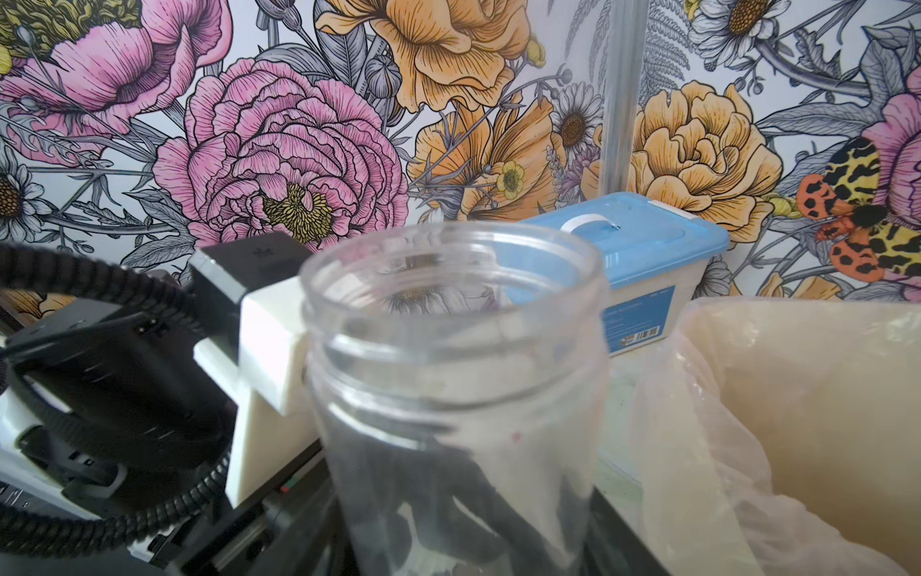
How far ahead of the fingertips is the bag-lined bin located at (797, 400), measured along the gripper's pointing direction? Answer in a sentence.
The remaining forward travel before the fingers are even with the bag-lined bin located at (797, 400) is 13.0 cm.

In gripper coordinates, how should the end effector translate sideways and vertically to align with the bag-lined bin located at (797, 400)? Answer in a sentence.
In the tool frame, pointing the fingers straight at the bag-lined bin located at (797, 400) calls for a shift of 26.5 cm to the right and 8.6 cm down.

